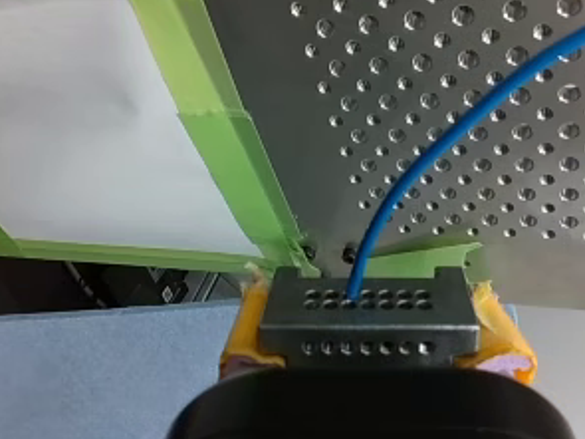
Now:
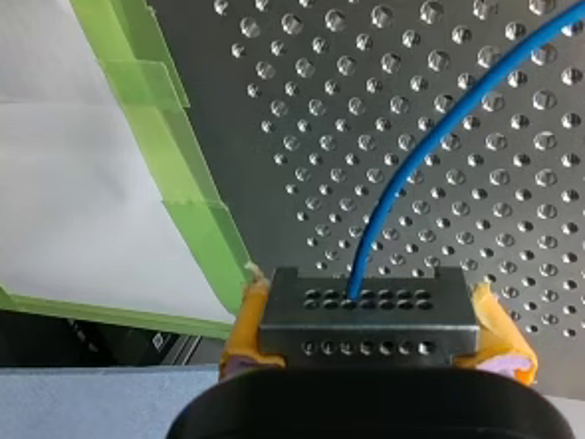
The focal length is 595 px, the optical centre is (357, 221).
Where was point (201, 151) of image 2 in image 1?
[220, 48]
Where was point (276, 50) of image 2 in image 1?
out of view
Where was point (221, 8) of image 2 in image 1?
out of view
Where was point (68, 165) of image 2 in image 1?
[71, 80]
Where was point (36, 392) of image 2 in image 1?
[50, 337]
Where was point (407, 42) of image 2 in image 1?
out of view
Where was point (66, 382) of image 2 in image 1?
[81, 325]
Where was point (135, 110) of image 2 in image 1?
[145, 1]
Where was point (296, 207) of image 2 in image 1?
[328, 109]
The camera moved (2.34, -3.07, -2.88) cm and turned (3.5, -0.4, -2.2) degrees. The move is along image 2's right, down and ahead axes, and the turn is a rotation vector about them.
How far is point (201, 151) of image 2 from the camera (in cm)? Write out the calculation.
In image 1: (220, 48)
Lens distortion: small
Corrected for the turn = (220, 48) rotated by (-3.5, 0.4, 2.2) degrees = (232, 82)
Shift in y = 82 − 151 = -69 px
Pixels from centre = 82 − 221 = -139 px
Depth = (focal length × move down − pixels from centre × move ahead) ÷ shift = (595 × (-3.07) − (-139) × (-2.88)) ÷ (-69) = (-1826.65 − 400.32) ÷ (-69) = -2226.97 ÷ (-69) = 32.3 cm
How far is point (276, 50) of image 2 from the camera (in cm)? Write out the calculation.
In image 1: out of view, so can't triangulate
Estimated depth ≈ 26.5 cm
